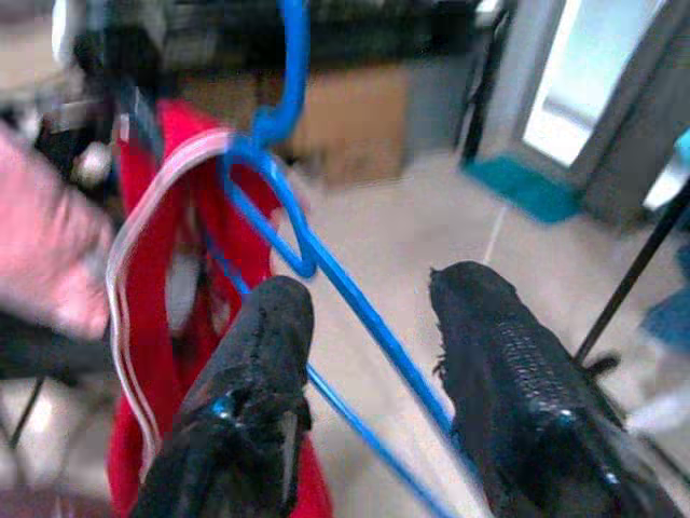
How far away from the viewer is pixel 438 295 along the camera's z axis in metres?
0.102

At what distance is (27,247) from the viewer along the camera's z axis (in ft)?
2.136

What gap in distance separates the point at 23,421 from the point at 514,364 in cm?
104.5

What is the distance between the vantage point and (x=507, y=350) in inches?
2.60

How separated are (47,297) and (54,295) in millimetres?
10

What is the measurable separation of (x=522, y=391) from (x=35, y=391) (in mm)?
1067

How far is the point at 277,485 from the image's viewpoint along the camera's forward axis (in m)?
0.064

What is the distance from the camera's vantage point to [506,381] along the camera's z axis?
0.063 metres

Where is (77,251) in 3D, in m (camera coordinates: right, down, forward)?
(-0.462, 0.007, 0.738)

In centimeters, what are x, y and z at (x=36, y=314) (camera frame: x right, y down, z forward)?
(-50.6, 10.8, 70.1)

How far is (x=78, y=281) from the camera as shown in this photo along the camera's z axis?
0.738 meters

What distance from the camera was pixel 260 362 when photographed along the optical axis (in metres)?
0.067

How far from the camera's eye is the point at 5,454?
784 mm

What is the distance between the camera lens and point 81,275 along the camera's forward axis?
74.6cm

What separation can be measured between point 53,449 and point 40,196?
1.915 feet

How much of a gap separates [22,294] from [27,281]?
0.024m

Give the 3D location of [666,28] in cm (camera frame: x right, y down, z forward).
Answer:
(88.9, -60.9, 122.3)
